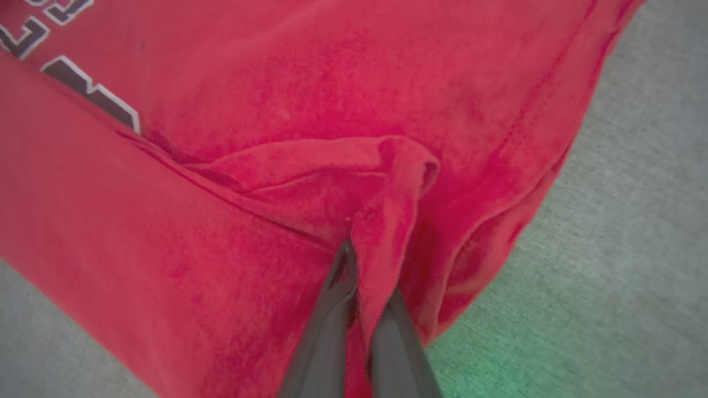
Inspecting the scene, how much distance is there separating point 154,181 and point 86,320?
6.9 cm

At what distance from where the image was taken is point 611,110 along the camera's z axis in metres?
0.099

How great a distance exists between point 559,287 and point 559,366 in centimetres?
2.6

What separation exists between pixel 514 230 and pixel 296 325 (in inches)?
3.22

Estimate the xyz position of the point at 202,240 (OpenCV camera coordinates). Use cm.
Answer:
(-5.9, 1.6, 10.6)

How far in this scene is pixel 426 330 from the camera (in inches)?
3.48

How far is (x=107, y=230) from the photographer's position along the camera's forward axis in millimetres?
114

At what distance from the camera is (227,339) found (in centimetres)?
10.1

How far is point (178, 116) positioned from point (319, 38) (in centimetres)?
6.7

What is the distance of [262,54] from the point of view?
110 mm

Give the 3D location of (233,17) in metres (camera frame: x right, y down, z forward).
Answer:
(-0.052, -0.079, 0.116)

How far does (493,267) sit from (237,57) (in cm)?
12.7

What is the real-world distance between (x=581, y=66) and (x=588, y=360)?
101 millimetres

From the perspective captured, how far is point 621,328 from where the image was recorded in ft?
0.286

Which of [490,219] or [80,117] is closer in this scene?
[490,219]

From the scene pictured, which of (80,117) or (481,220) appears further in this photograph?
(80,117)

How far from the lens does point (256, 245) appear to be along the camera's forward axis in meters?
0.102

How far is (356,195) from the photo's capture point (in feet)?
0.318

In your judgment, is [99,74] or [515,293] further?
[99,74]

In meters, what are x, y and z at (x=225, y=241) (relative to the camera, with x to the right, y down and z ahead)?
(-0.049, 0.017, 0.104)

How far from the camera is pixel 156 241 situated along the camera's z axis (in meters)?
0.109
